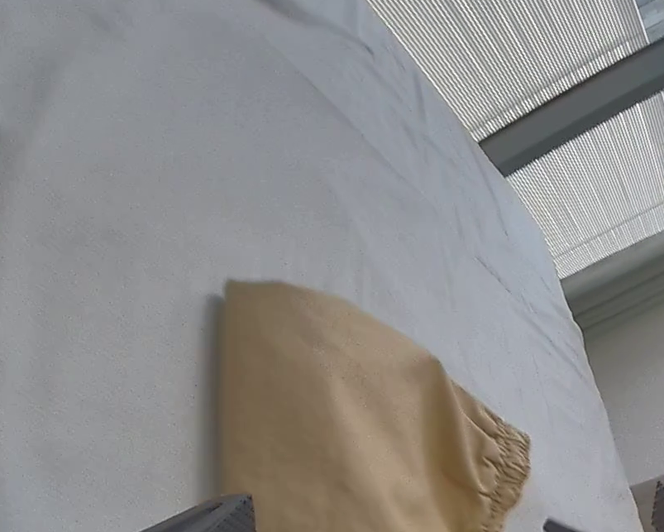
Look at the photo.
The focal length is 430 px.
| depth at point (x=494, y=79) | 46.0in. |
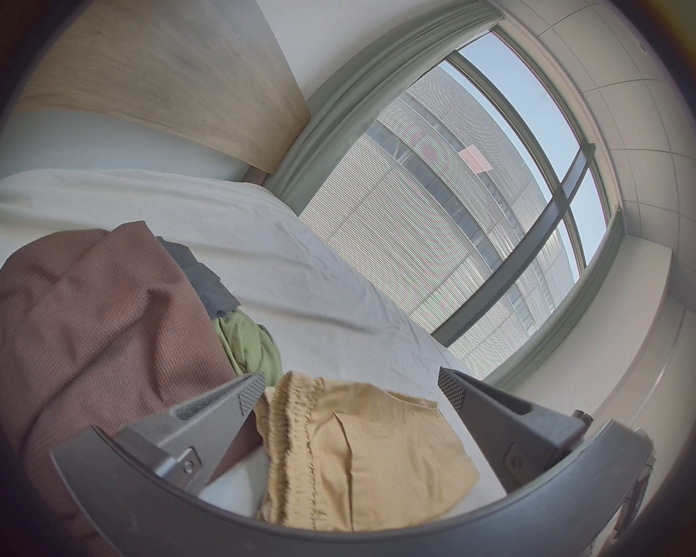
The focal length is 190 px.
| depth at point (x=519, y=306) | 46.9in. |
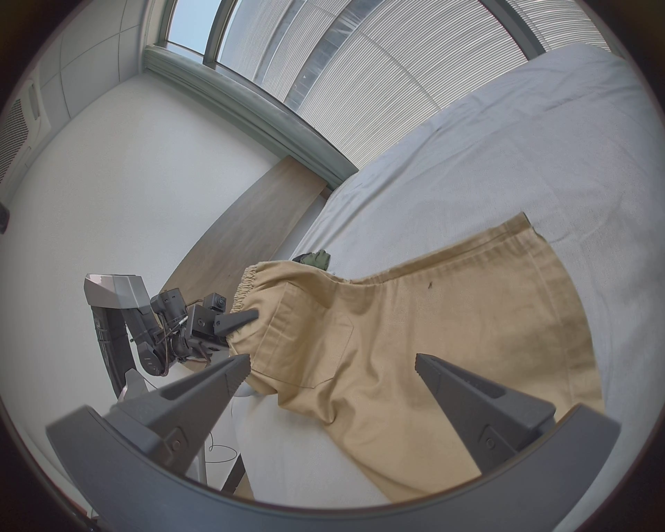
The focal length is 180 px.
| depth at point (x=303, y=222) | 47.5in. |
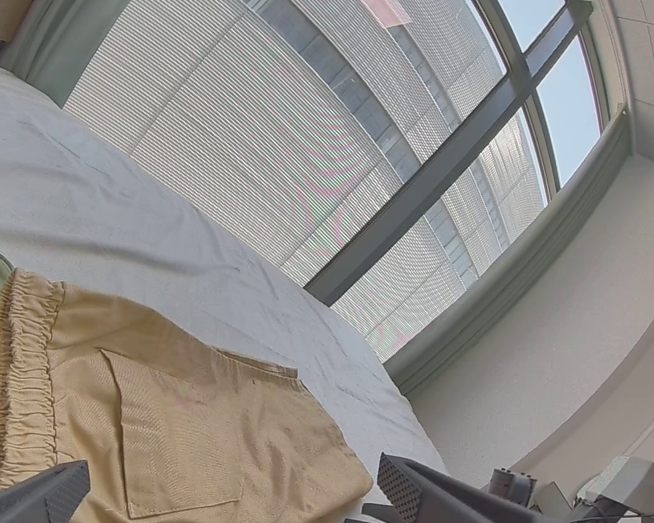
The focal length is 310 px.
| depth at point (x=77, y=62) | 26.4in. |
